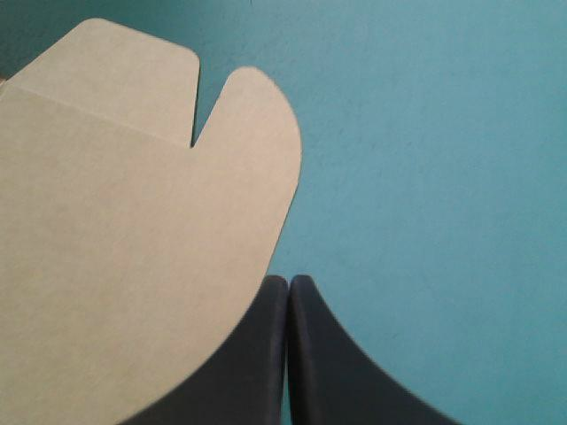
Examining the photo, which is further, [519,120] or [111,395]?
[519,120]

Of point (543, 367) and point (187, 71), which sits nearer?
point (543, 367)

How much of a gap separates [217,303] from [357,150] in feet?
0.613

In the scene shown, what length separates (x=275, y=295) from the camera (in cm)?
10.4

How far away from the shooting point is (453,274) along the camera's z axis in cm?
37.6

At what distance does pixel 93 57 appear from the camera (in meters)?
0.418

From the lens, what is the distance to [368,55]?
0.444 m

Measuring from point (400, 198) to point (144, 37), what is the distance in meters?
0.291

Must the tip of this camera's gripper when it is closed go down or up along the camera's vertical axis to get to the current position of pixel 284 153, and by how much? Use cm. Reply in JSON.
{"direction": "up", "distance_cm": 6.8}

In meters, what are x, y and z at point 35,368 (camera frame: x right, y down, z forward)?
(-0.185, 0.133, 0.332)

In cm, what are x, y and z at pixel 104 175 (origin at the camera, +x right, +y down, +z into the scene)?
(-15.3, -1.4, 37.8)

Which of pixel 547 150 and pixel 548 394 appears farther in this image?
pixel 547 150

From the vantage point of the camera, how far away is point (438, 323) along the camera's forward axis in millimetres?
362

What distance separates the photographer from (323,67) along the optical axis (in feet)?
1.436

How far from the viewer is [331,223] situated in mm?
387

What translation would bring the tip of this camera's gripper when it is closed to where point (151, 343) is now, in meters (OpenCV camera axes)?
(-0.104, 0.086, 0.220)

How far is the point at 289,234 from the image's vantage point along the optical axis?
0.383 metres

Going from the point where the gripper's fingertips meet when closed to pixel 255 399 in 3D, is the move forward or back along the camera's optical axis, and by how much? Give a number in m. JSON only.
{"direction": "back", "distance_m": 0.057}

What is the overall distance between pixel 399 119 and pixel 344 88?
0.061 m

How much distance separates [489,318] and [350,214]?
0.463 ft

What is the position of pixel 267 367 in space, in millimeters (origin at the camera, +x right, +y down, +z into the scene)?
(-2, 30, 76)

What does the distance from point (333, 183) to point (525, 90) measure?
21.7 centimetres

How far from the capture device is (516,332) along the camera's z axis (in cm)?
36.2

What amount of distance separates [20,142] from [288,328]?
36.4 cm

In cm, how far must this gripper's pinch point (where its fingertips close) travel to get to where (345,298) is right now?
25.6
